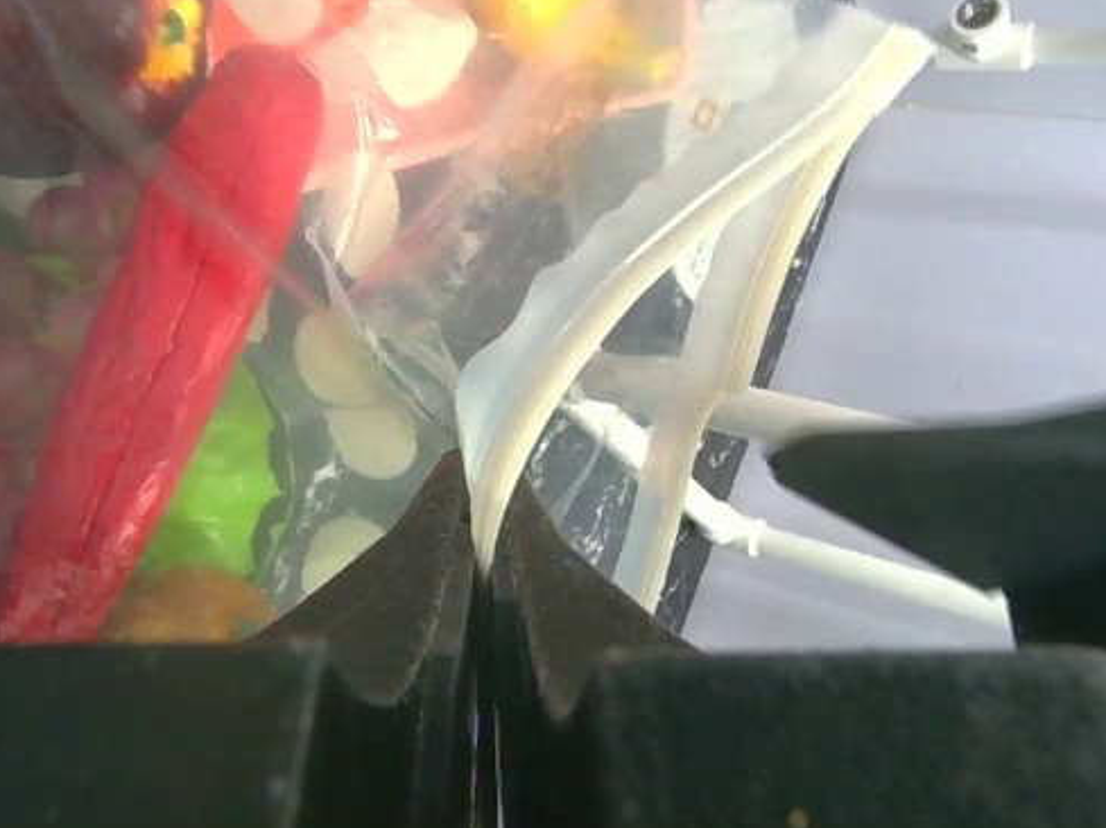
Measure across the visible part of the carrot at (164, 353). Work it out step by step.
Physical size ≈ 2.7 cm
Opposite edges: (93, 325), (227, 378)
Apparent size = √((227 - 93)² + (378 - 325)²) = 144 px
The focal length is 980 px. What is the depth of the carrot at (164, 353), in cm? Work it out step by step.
Distance = focal length × physical size / apparent size = 980 × 2.7 / 144 = 18.4 cm
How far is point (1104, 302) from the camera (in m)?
0.858
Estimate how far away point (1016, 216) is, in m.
0.926
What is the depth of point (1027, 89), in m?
0.927
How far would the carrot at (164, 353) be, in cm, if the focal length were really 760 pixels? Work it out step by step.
Distance = focal length × physical size / apparent size = 760 × 2.7 / 144 = 14.2 cm
